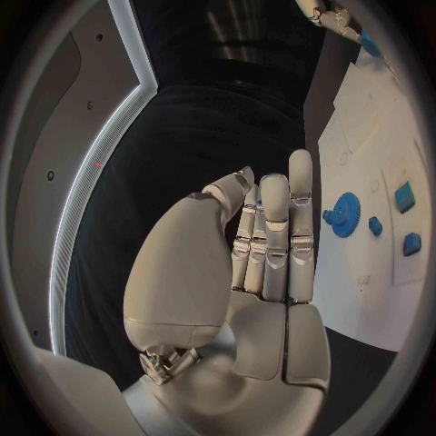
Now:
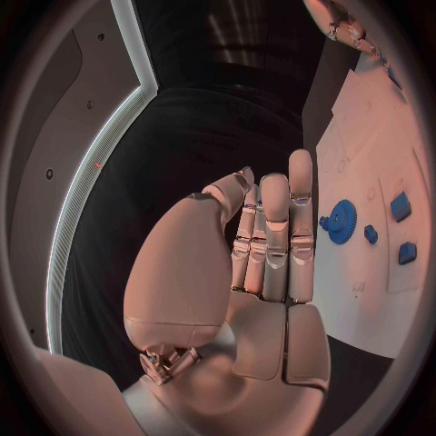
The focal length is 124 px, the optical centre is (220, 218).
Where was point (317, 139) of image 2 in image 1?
[319, 133]
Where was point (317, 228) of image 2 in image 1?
[320, 222]
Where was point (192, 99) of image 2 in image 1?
[192, 96]
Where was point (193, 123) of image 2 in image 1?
[193, 121]
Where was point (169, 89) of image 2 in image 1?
[169, 87]
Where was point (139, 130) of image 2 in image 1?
[139, 129]
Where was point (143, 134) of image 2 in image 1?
[144, 133]
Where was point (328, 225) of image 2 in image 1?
[331, 219]
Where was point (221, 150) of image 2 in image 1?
[222, 146]
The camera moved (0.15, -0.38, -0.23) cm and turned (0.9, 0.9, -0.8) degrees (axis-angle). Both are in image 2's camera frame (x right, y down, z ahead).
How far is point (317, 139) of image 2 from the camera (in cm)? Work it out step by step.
Same point in image 1: (319, 133)
Lens distortion: too large to triangulate
Depth ≈ 29.1 cm
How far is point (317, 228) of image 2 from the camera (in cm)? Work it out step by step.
Same point in image 1: (320, 222)
Lens distortion: too large to triangulate
Depth ≈ 23.4 cm
